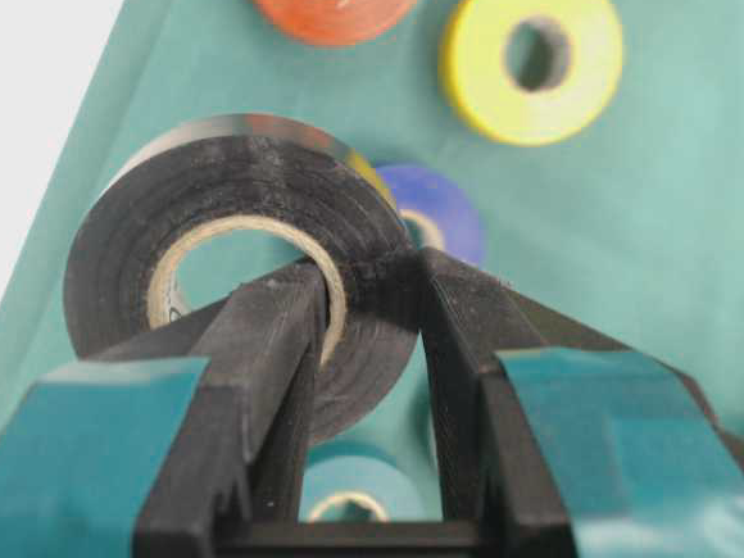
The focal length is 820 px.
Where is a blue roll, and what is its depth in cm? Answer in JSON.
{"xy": [431, 202], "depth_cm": 34.7}
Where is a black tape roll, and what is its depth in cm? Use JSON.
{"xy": [271, 173], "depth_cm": 12.5}
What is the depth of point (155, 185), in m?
0.124
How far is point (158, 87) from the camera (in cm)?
33.3
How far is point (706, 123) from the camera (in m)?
0.390
